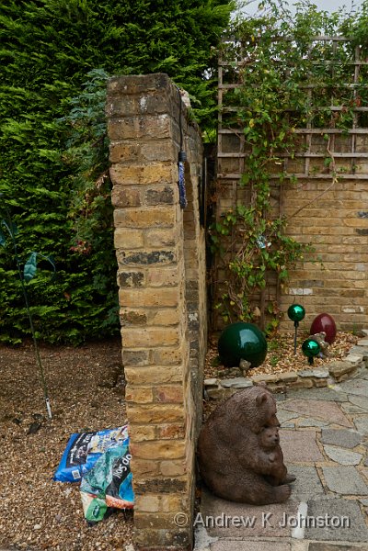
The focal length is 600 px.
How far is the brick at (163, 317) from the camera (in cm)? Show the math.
Endpoints: (147, 317), (180, 317)
Real span ~ 12.2 cm
Span in pixels = 180 - 147 = 33 px
Depth = focal length * real span / span in pixels = 600 * 12.2 / 33 = 221.8 cm
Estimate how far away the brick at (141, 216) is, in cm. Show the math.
Endpoints: (113, 219), (176, 216)
Real span ~ 22.6 cm
Span in pixels = sqrt((176 - 113)**2 + (219 - 216)**2) = 63 px
Depth = focal length * real span / span in pixels = 600 * 22.6 / 63 = 215.2 cm
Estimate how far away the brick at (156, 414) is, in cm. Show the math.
Endpoints: (126, 414), (185, 413)
Real span ~ 22.7 cm
Span in pixels = sqrt((185 - 126)**2 + (414 - 413)**2) = 59 px
Depth = focal length * real span / span in pixels = 600 * 22.7 / 59 = 230.8 cm
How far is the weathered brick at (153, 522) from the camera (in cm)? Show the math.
Endpoints: (133, 521), (174, 521)
Real span ~ 16.4 cm
Span in pixels = 174 - 133 = 41 px
Depth = focal length * real span / span in pixels = 600 * 16.4 / 41 = 240.0 cm
